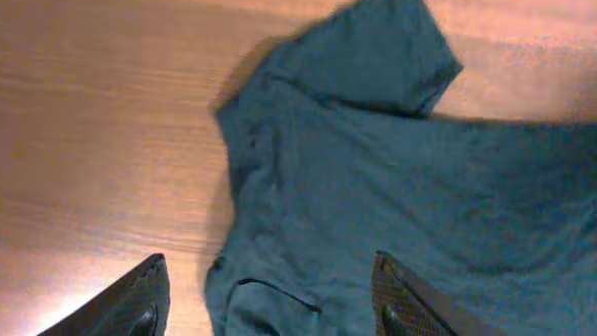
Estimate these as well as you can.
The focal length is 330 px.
In this image, is the T-shirt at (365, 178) less than 200mm from the tips of the fingers? Answer in JSON.
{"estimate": false}
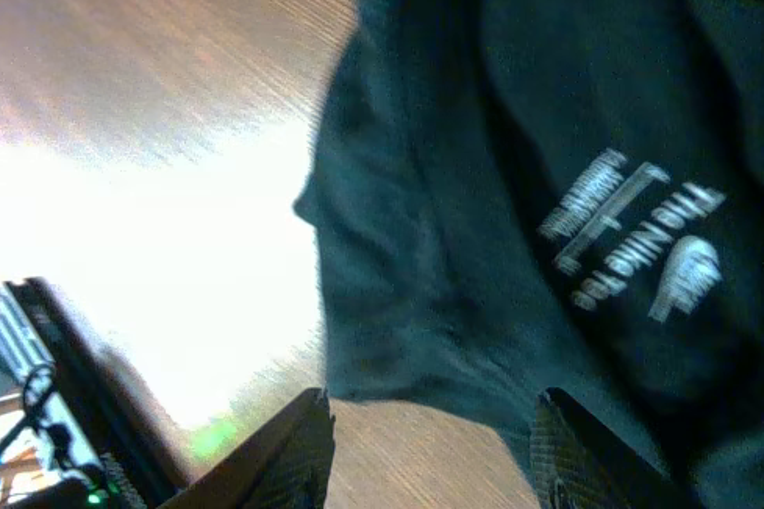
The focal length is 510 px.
In this image, is the cloth at (617, 203) less than 100mm from the tips of the fingers? Answer in JSON.
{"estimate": true}
